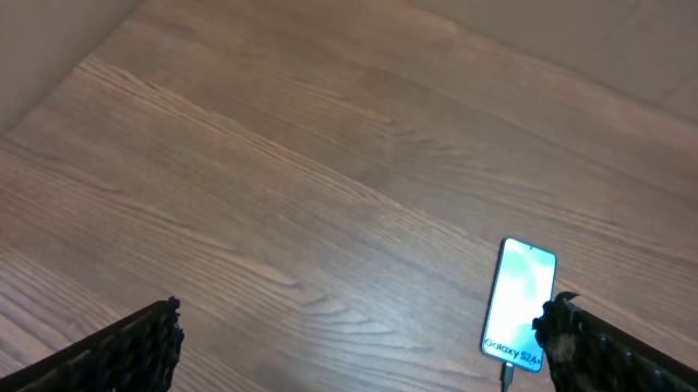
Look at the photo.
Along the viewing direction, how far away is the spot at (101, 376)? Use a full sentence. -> Measured from the camera, the spot at (101, 376) is 2.8 in away.
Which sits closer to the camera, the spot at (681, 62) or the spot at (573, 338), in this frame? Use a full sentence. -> Of the two, the spot at (681, 62) and the spot at (573, 338), the one nearest the camera is the spot at (573, 338).
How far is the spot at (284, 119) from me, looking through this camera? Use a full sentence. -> Relative to the camera, the spot at (284, 119) sits at a depth of 21.1 in.
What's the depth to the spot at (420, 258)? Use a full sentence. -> In this image, the depth of the spot at (420, 258) is roughly 18.6 in.
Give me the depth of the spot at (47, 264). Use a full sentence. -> The spot at (47, 264) has a depth from the camera of 17.0 in.
